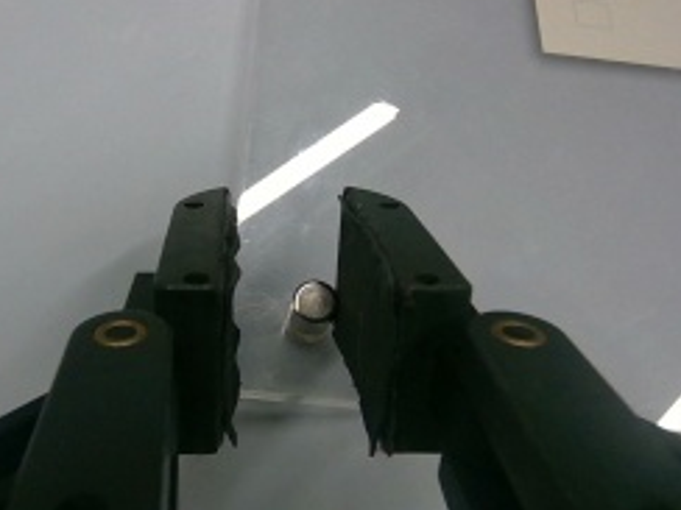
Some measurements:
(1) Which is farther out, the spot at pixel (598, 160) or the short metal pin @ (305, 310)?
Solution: spot at pixel (598, 160)
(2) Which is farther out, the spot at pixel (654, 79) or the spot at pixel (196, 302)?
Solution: spot at pixel (654, 79)
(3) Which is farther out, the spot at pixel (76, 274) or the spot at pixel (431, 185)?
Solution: spot at pixel (431, 185)
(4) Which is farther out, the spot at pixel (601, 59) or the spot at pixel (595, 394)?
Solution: spot at pixel (601, 59)
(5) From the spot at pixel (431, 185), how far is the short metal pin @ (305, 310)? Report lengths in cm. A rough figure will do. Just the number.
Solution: 5
